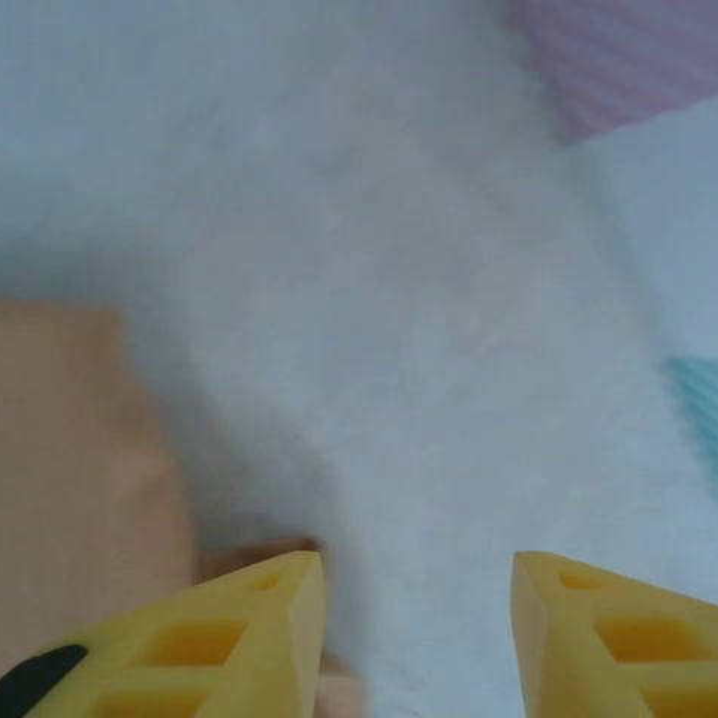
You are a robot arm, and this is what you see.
Gripper needs to go left or right to reach the tan cloth at (68,531)? Tell me briefly.
That's left.

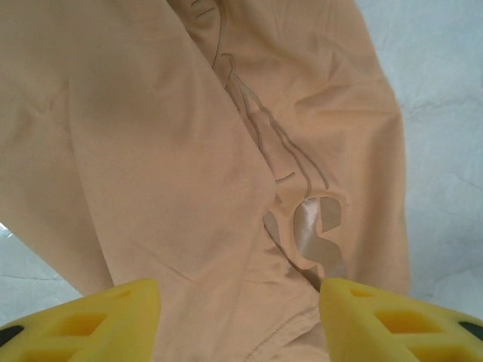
Gripper needs to go left or right to reach the tan cloth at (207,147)? Tell me briefly.
That's left.

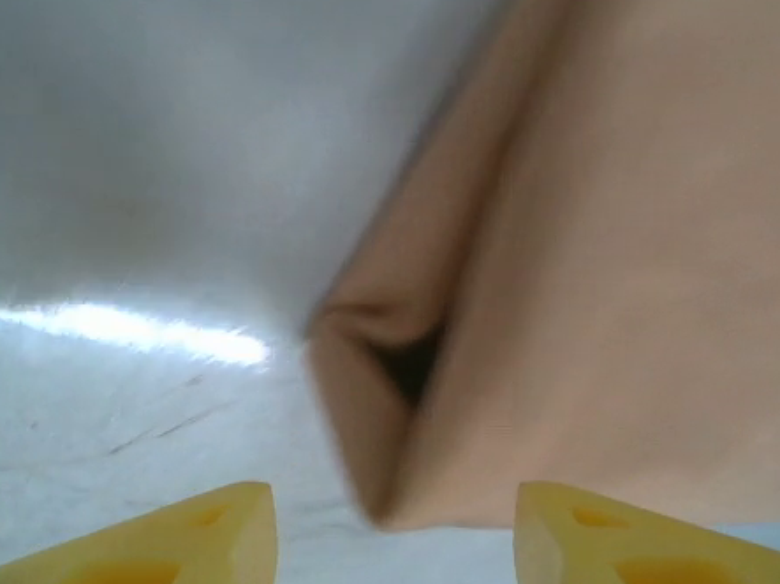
Gripper needs to go left or right to reach the tan cloth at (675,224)? Tell me briefly.
That's right.

